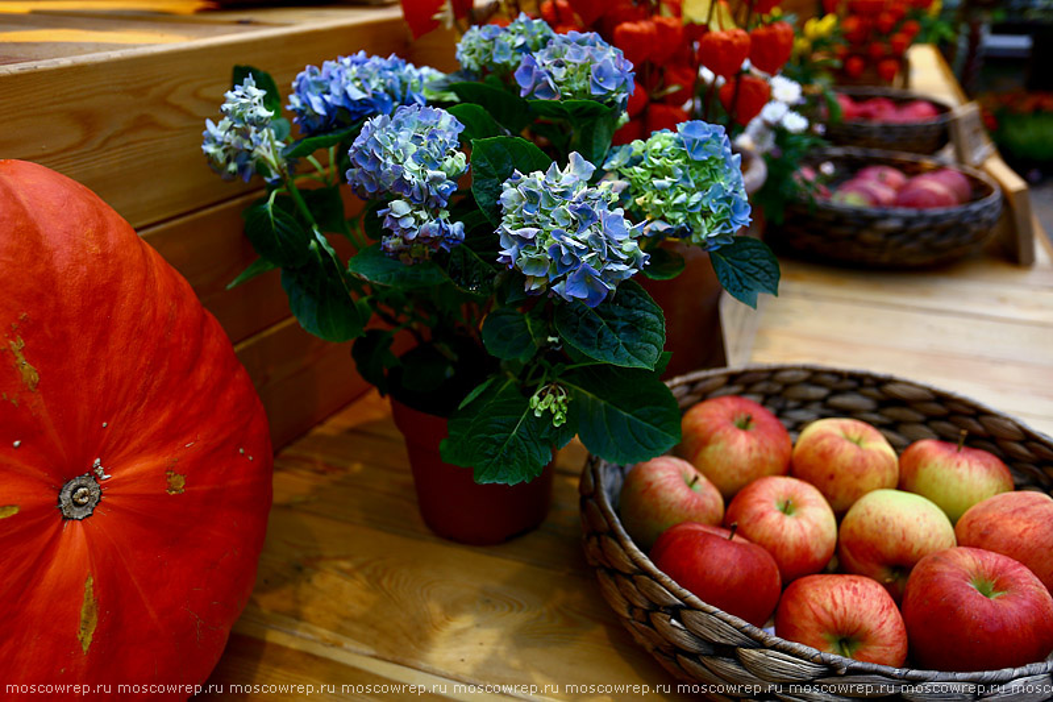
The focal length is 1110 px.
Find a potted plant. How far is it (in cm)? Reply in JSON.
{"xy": [487, 245], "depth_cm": 75.3}
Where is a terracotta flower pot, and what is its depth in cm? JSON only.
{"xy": [462, 493], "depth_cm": 88.9}
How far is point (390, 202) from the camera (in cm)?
72.9
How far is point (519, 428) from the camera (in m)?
0.752
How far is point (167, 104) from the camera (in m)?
0.852
